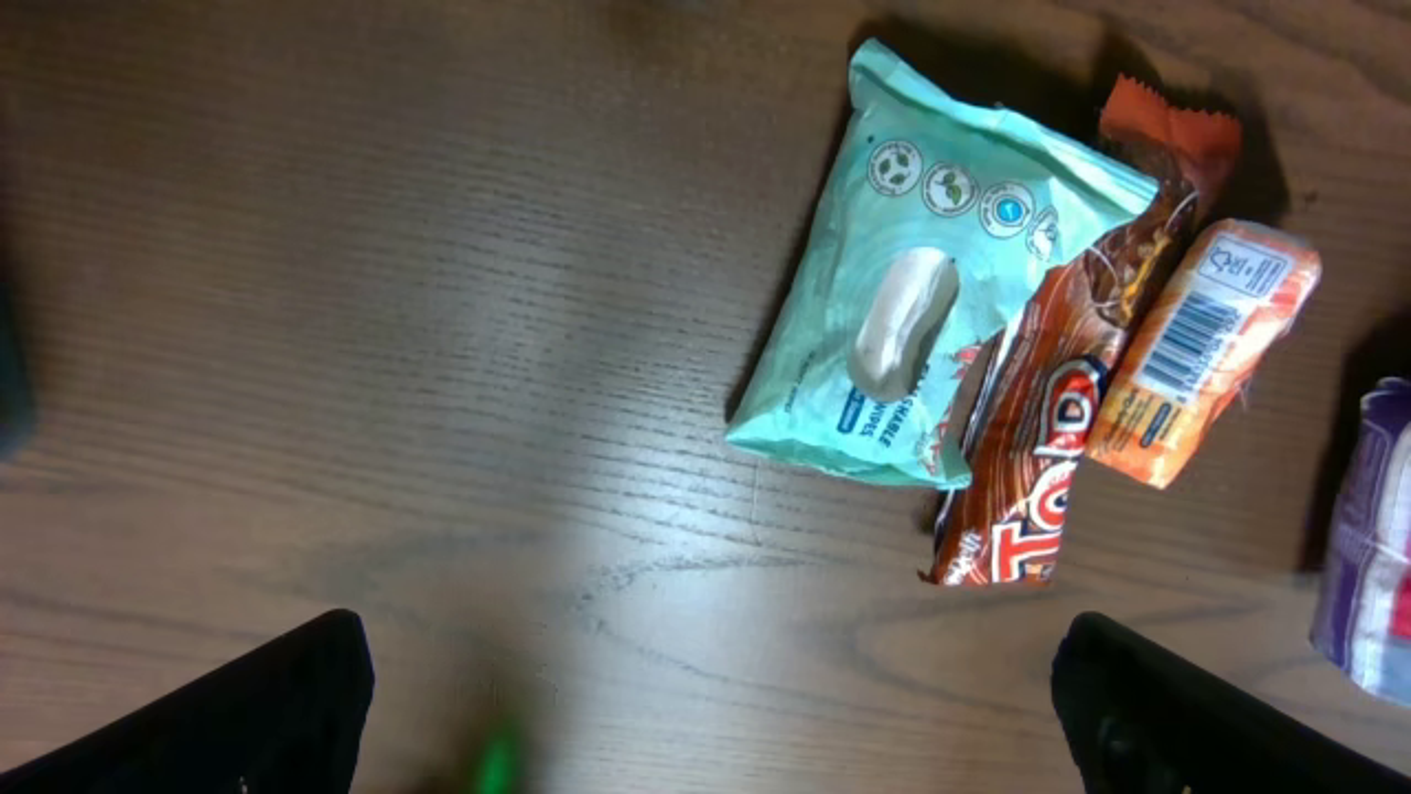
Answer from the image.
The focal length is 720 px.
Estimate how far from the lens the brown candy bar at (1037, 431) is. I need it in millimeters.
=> The depth is 220 millimeters.
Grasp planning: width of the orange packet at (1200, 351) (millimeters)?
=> Probably around 35 millimeters.
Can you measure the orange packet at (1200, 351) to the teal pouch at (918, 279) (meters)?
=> roughly 0.090 meters
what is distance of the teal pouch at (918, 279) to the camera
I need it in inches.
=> The teal pouch at (918, 279) sits about 7.4 inches away.
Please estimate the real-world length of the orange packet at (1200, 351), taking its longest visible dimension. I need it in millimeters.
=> I'd say 79 millimeters.
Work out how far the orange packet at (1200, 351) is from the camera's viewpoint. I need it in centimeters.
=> 20.5 centimeters, roughly.
